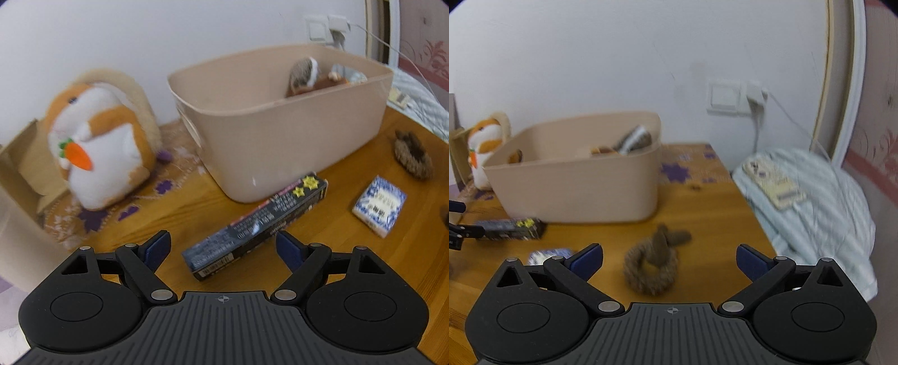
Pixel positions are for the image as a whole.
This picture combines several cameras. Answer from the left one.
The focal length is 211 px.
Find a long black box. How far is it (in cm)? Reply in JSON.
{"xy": [252, 227], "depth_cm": 18.5}
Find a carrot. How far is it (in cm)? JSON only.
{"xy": [78, 156], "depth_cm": 19.5}
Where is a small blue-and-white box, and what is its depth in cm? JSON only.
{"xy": [378, 206], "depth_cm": 17.5}
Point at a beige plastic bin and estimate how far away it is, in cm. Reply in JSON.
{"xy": [295, 135], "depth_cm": 17.0}
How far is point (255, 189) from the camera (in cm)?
20.8
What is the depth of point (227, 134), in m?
0.155
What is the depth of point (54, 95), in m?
0.261
